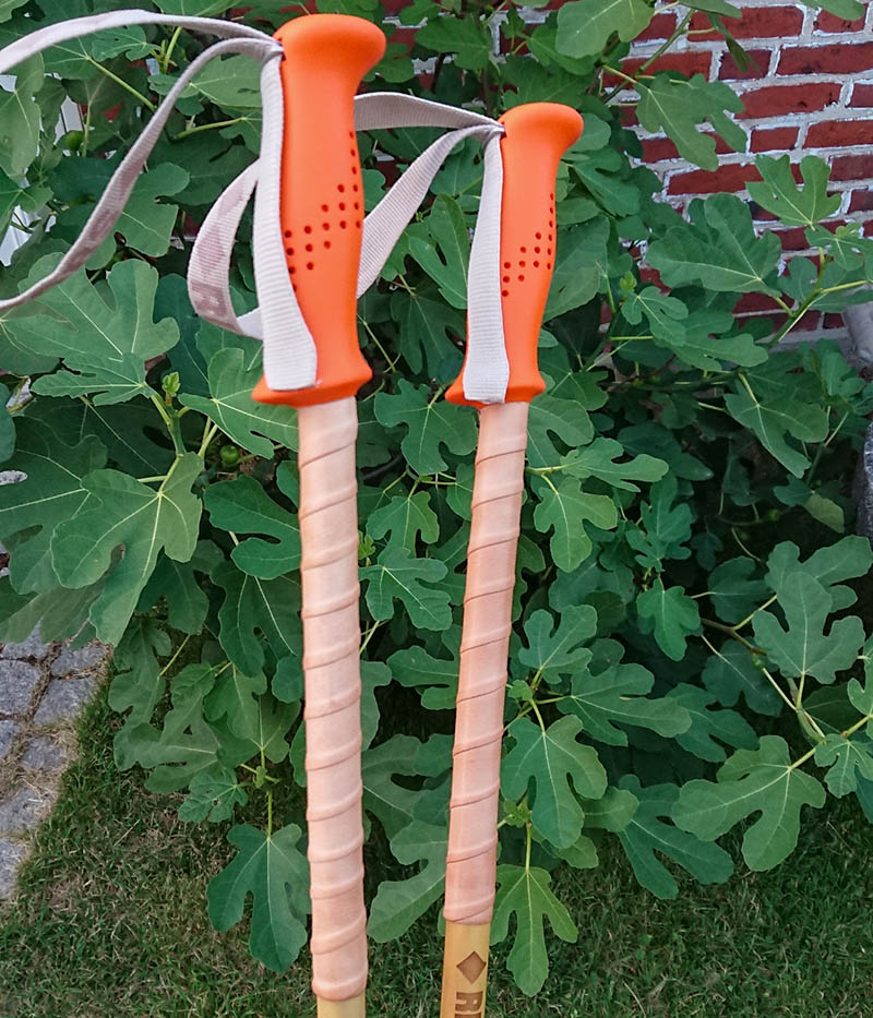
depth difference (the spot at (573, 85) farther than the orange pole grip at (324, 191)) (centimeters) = 47
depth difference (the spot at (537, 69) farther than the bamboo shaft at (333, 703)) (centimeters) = 43
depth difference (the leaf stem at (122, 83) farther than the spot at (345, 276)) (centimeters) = 29
